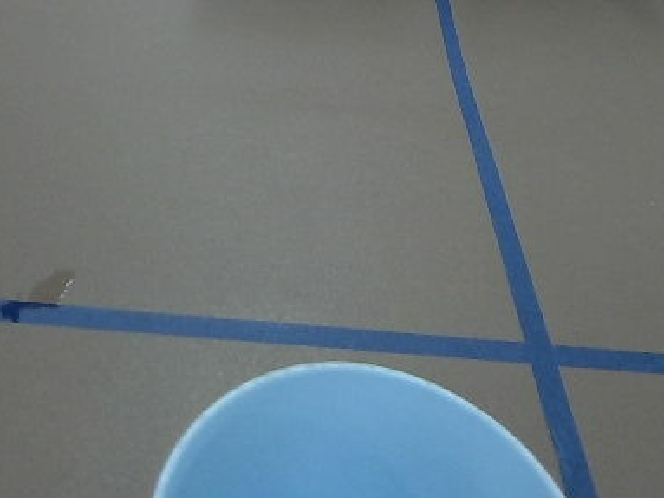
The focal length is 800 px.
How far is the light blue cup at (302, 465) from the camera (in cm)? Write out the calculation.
Actual span ≈ 7.3 cm
Opposite edges: (165, 465), (540, 465)
Span in pixels = 540 − 165 = 375 px
Depth = focal length × actual span ÷ span in pixels = 800 × 7.3 ÷ 375 = 15.6 cm
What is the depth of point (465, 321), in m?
0.301
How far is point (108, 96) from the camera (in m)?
0.408
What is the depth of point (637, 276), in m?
0.334
